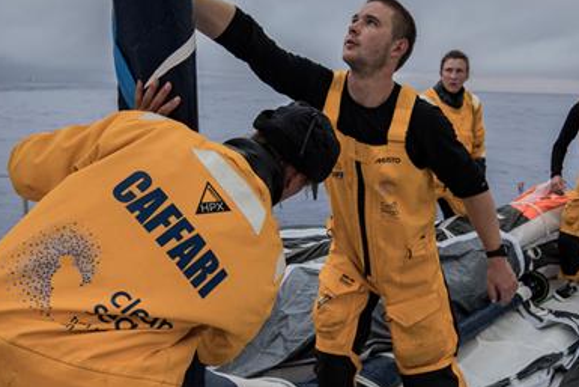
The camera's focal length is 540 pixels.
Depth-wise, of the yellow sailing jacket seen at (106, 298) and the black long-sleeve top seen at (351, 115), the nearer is the yellow sailing jacket.
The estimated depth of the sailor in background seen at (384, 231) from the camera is 1.83 m.
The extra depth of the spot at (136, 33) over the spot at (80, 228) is 0.22 m.
